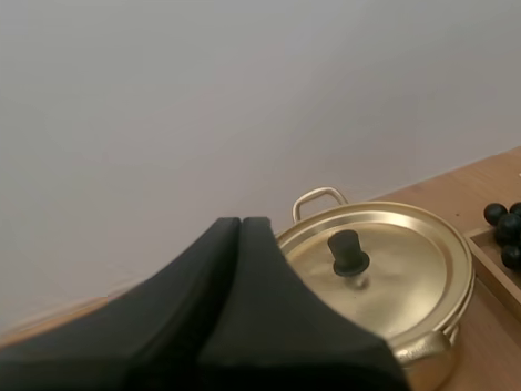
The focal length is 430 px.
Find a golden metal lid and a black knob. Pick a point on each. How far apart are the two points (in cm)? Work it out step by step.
Golden metal lid: at (411, 291), depth ≈ 28.8 cm
Black knob: at (353, 261), depth ≈ 31.0 cm
Gap in the image plane ≈ 3.9 cm
Depth gap = 31.0 - 28.8 = 2.2 cm
Distance = sqrt(gap in the image plane^2 + depth gap^2) = sqrt(3.9^2 + 2.2^2) = 4.5 cm
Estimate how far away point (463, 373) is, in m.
0.298
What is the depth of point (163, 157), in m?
0.481
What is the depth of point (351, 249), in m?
0.308
